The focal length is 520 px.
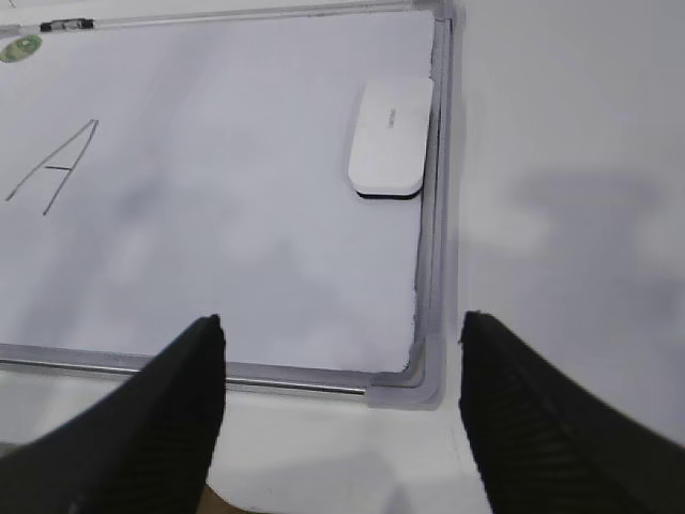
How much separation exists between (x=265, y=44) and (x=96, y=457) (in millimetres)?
590

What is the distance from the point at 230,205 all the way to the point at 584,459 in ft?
1.404

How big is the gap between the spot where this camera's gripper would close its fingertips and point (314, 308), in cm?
27.9

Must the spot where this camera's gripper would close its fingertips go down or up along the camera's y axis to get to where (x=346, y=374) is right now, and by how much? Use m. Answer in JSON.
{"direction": "down", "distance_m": 0.068}

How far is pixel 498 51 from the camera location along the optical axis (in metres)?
0.540

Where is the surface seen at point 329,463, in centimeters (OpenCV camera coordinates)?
(-1.0, 14.8, 34.6)

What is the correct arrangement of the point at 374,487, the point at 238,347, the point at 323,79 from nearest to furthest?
the point at 374,487, the point at 238,347, the point at 323,79

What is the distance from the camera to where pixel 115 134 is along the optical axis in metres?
0.552

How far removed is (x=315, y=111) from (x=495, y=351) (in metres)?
0.452

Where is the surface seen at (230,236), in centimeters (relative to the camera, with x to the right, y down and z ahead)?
(-9.8, -0.1, 45.0)

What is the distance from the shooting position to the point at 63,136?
56.5cm

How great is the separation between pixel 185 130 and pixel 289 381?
0.299 metres

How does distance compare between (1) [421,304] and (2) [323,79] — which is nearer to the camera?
(1) [421,304]

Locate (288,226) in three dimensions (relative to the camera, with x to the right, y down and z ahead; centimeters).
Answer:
(-4.8, -0.9, 44.6)

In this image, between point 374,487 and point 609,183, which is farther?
point 609,183

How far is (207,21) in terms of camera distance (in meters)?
0.646

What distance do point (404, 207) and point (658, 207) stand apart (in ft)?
0.642

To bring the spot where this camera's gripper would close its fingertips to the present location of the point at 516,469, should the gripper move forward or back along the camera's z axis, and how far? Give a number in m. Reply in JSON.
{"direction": "back", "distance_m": 0.032}

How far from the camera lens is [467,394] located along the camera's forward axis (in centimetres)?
11.5

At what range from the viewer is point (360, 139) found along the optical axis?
0.445 m

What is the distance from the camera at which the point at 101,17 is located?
2.286 ft

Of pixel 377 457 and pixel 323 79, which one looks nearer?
pixel 377 457

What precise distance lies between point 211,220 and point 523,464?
409 millimetres

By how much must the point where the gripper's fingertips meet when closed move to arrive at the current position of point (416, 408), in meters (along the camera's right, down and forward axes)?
(0.049, 0.088, 0.228)

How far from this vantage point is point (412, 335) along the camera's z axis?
14.54 inches

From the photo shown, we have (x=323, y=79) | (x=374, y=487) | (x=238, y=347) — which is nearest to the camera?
(x=374, y=487)

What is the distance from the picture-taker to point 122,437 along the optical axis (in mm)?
73
